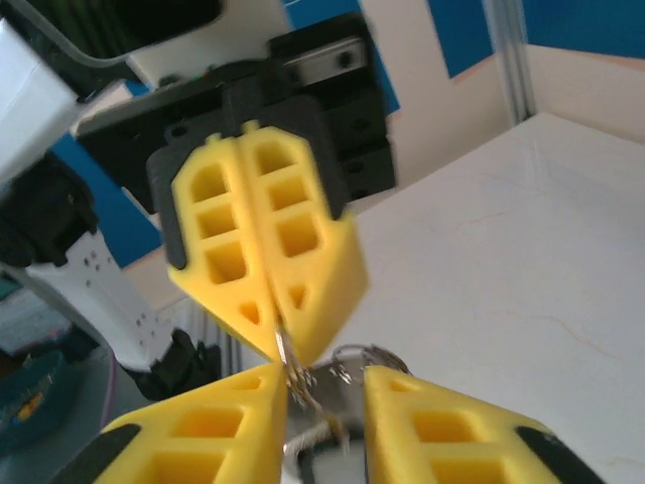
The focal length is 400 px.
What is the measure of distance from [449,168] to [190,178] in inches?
28.81

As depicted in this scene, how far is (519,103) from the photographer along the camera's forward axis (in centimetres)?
79.9

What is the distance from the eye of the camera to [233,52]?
0.413ft

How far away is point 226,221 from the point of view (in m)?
0.108

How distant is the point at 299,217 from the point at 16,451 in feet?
2.950

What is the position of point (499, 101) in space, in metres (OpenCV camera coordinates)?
(0.369, -0.290, 0.811)

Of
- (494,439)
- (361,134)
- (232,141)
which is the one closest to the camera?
(494,439)

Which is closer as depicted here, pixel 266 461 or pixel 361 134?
pixel 266 461

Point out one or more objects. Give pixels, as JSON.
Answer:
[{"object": "keyring", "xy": [300, 382]}]

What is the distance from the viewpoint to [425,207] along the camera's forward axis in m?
0.716

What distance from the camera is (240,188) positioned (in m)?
0.105

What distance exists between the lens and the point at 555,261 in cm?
51.0

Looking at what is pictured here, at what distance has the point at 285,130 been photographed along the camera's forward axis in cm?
11.0

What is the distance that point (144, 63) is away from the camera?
0.399ft

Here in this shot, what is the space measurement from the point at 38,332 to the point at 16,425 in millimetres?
206

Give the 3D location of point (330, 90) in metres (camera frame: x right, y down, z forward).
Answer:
(0.003, -0.053, 0.139)

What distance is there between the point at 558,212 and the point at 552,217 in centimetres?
1.2

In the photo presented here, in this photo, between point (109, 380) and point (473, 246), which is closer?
point (473, 246)
